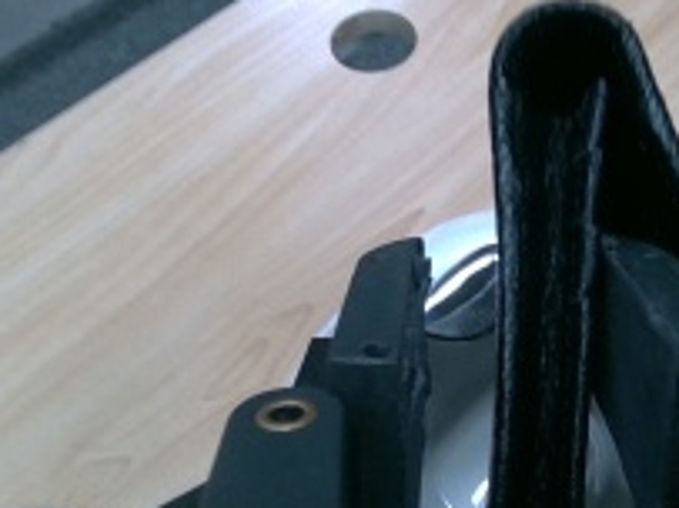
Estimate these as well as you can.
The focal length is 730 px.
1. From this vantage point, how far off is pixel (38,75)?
about 128.8 cm
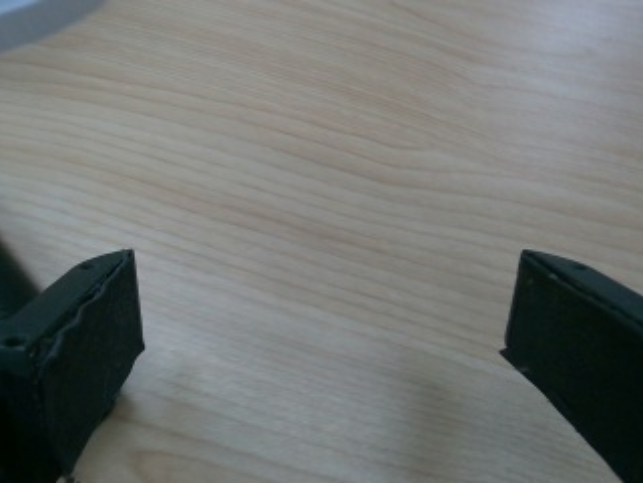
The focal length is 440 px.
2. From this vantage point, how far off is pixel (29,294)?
about 10.7 cm
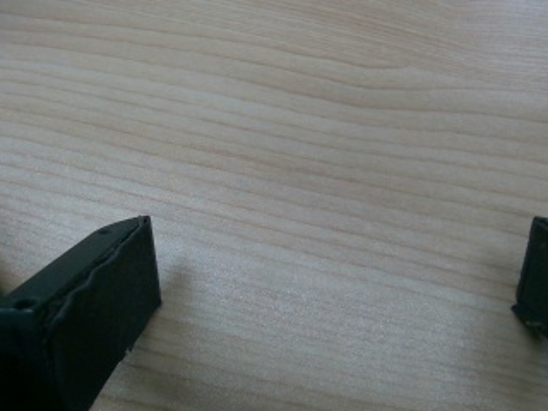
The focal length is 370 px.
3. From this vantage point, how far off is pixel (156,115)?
about 12.6 cm
